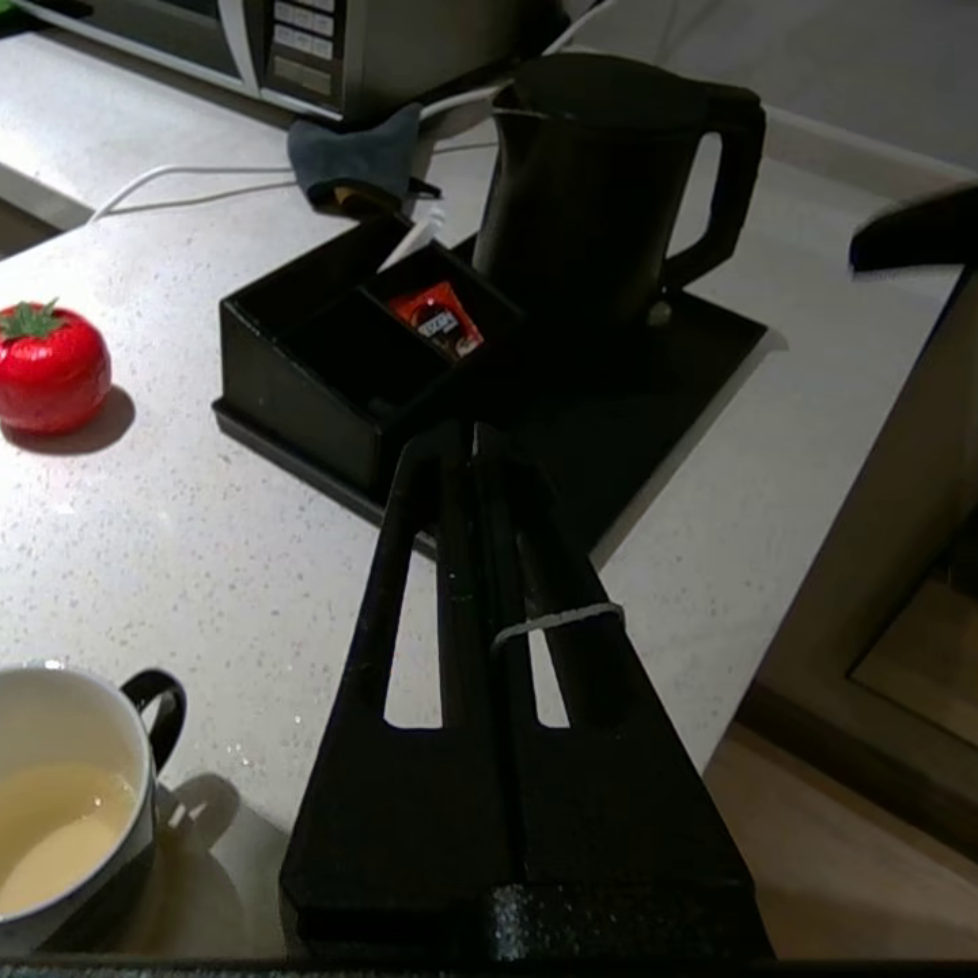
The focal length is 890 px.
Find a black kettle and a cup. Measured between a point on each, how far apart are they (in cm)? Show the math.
Black kettle: pixel (603, 120), depth ≈ 49.3 cm
Cup: pixel (6, 799), depth ≈ 33.7 cm
Difference across the image ≈ 42.2 cm
Depth difference = 49.3 − 33.7 = 15.6 cm
Straight-line distance = √(difference across the image² + depth difference²) = √(42.2² + 15.6²) = 45.0 cm
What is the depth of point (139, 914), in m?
0.354
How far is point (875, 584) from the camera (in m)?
1.144
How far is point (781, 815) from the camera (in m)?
1.299
